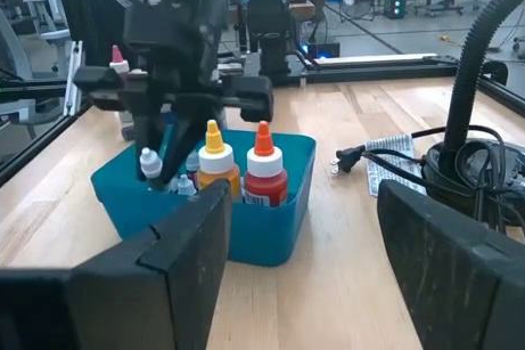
Q1. Which direction, left or right from the camera's perspective, does the red-capped bottle near <264, 178> travel if someone pushes it directly toward the cap near <150, 162>?
A1. left

Q2. Seen by the camera, which item is not farther left, the cap near <150, 162> or the red-capped bottle near <264, 178>?
A2. the red-capped bottle

